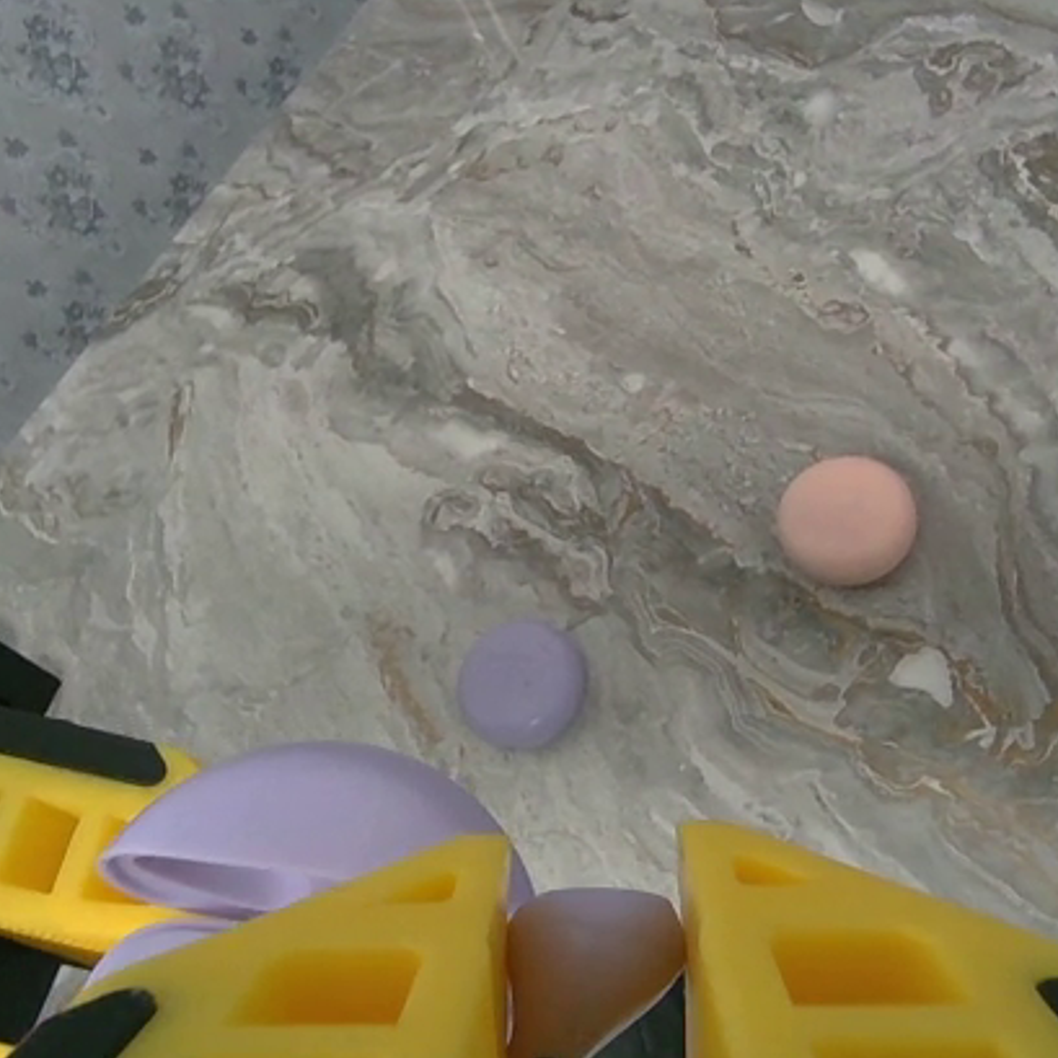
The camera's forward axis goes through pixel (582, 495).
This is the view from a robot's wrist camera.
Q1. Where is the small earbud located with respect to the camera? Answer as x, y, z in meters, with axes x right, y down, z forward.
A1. (0.000, 0.041, 0.088)

